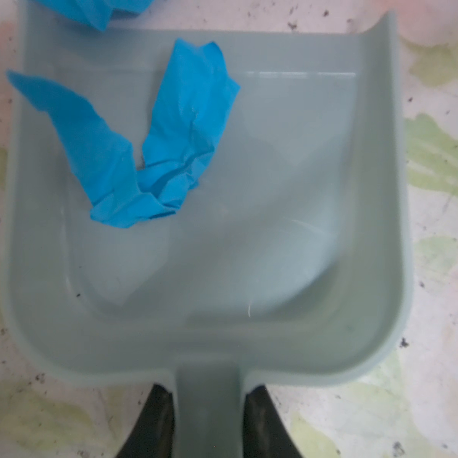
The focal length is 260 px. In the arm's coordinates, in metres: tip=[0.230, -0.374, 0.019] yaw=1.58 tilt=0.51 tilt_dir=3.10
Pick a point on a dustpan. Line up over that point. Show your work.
Dustpan: at (254, 290)
Going straight down, the gripper lands at: (206, 360)
Gap right in the image ≈ 0.018 m
Gap up in the image ≈ 0.026 m
Image right, in the arm's axes = (cos(yaw), sin(yaw)) = (cos(1.58), sin(1.58)) = (-0.009, 1.000)
Image up, in the arm's axes = (-sin(yaw), cos(yaw)) = (-1.000, -0.009)
Move = gap right · image right + gap up · image up = 0.018 · (-0.009, 1.000) + 0.026 · (-1.000, -0.009) = (-0.026, 0.018) m
Target = tip + move = (0.230, -0.374) + (-0.026, 0.018) = (0.204, -0.356) m
Length of the move = √((-0.026)² + 0.018²) = 0.032 m
Lined up before the move (within 0.02 m)? 0.032 ≥ 0.02, so no
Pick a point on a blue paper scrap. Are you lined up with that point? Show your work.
Blue paper scrap: at (150, 185)
Going straight down, the gripper lands at: (206, 360)
Gap right in the image ≈ -0.020 m
Gap up in the image ≈ 0.063 m
Image right, in the arm's axes = (cos(yaw), sin(yaw)) = (cos(1.58), sin(1.58)) = (-0.009, 1.000)
Image up, in the arm's axes = (-sin(yaw), cos(yaw)) = (-1.000, -0.009)
Move = gap right · image right + gap up · image up = -0.020 · (-0.009, 1.000) + 0.063 · (-1.000, -0.009) = (-0.063, -0.021) m
Target = tip + move = (0.230, -0.374) + (-0.063, -0.021) = (0.167, -0.395) m
Length of the move = √((-0.063)² + (-0.021)²) = 0.066 m
Lined up (within 0.02 m)? 0.066 ≥ 0.02, so no
